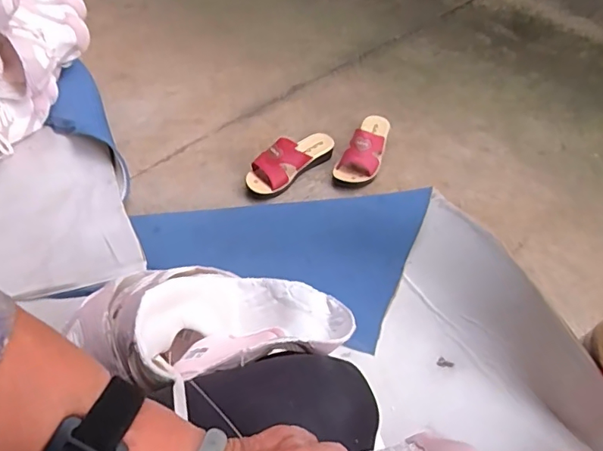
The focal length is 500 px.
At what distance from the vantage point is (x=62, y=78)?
1.169 m

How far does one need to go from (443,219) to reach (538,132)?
1.522 ft

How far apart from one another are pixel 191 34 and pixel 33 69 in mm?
492

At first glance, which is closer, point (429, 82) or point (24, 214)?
point (24, 214)

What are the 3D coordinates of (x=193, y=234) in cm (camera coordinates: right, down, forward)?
(-20.1, 1.8, 92.3)

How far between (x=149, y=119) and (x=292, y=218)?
0.504m

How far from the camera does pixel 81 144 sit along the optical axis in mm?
1042

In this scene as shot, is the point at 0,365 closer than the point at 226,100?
Yes

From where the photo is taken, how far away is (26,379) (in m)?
0.239

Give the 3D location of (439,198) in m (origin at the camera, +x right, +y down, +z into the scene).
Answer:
(0.268, -0.052, 0.962)

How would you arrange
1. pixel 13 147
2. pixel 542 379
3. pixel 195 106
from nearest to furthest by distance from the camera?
1. pixel 542 379
2. pixel 13 147
3. pixel 195 106

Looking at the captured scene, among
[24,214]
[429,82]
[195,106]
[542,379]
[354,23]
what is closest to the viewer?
[542,379]

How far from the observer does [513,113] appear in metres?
1.246

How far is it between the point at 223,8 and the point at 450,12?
2.321ft

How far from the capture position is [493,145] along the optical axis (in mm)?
1168

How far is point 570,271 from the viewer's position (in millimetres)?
925

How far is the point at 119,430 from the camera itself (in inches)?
9.82

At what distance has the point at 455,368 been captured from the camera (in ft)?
2.619

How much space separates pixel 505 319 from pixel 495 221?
274mm

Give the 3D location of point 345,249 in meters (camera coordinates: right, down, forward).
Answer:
(0.078, 0.043, 0.886)

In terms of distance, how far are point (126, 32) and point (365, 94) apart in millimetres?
709

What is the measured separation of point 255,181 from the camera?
40.18 inches
